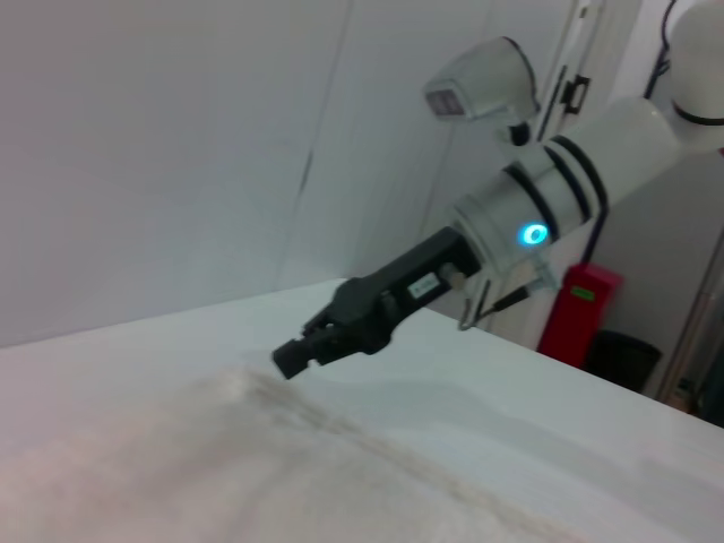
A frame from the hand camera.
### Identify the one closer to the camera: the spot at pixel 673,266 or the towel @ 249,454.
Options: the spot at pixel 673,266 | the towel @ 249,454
the towel @ 249,454

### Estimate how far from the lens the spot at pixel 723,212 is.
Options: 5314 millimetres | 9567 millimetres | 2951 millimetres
2951 millimetres

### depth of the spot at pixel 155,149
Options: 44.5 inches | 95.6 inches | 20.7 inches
20.7 inches

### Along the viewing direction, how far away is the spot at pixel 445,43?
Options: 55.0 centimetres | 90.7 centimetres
90.7 centimetres

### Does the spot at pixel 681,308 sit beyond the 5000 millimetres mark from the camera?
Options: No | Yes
No

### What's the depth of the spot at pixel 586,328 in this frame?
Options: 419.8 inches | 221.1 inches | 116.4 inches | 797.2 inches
116.4 inches

